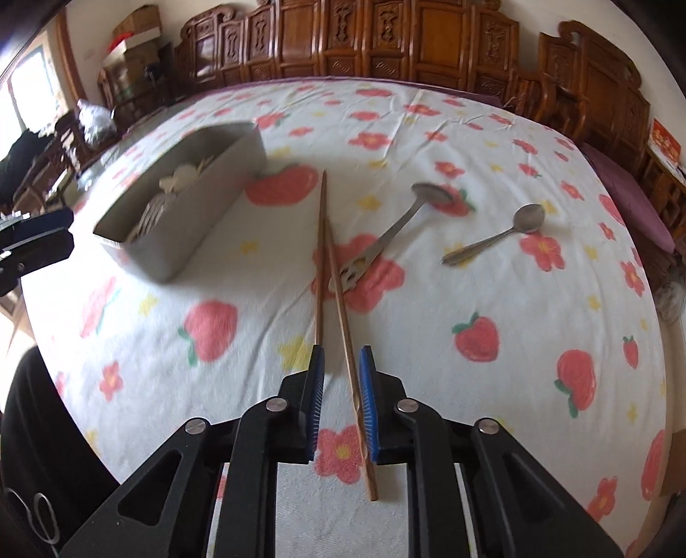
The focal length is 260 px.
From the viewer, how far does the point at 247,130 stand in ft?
0.869

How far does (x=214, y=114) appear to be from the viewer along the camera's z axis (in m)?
0.461

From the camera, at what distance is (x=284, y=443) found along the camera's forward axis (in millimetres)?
66

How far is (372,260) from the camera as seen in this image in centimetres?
19.4

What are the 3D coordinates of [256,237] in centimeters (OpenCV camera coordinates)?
(-7.4, -4.6, 21.9)

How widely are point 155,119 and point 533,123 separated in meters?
1.139

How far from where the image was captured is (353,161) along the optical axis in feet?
0.908

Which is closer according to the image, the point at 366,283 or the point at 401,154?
the point at 366,283

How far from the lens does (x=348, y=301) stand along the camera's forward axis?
7.05 inches

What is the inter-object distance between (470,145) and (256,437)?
399 millimetres

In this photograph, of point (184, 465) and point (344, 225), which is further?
point (344, 225)

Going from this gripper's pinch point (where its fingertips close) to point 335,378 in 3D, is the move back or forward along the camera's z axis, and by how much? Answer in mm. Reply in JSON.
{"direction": "forward", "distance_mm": 22}

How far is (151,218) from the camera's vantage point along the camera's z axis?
0.203 metres

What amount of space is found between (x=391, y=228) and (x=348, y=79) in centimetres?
114.6

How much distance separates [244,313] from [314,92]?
0.542 m

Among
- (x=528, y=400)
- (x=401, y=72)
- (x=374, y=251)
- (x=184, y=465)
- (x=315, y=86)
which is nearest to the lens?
(x=184, y=465)

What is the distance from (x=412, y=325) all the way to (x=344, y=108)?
407 mm

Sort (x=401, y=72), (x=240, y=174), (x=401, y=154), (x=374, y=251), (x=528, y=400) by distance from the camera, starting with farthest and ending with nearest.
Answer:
(x=401, y=72) > (x=401, y=154) > (x=240, y=174) > (x=374, y=251) > (x=528, y=400)

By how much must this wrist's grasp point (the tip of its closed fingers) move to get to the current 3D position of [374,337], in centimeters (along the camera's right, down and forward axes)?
(2.0, -0.7, 3.5)

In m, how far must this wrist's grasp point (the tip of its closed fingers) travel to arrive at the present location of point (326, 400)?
0.033

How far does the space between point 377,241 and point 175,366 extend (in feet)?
0.594

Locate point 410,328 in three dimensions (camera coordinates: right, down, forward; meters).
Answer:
(0.045, 0.025, 0.165)

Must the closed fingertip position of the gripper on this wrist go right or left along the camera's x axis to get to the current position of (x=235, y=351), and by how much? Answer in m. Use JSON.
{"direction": "left", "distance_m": 0.072}

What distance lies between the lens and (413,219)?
0.719 feet

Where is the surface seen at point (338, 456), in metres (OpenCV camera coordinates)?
(-0.002, 0.092, 0.126)

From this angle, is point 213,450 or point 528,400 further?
point 528,400

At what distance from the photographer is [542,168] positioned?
0.279m
